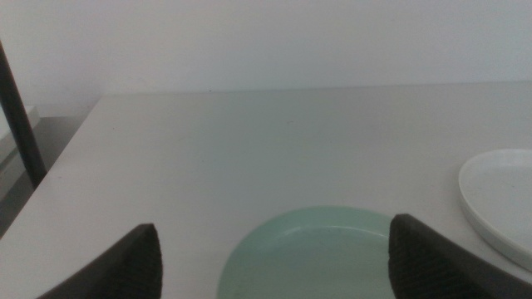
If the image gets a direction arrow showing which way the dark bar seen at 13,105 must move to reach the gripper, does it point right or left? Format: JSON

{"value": "right"}

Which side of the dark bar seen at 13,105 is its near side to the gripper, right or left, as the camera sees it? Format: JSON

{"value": "right"}

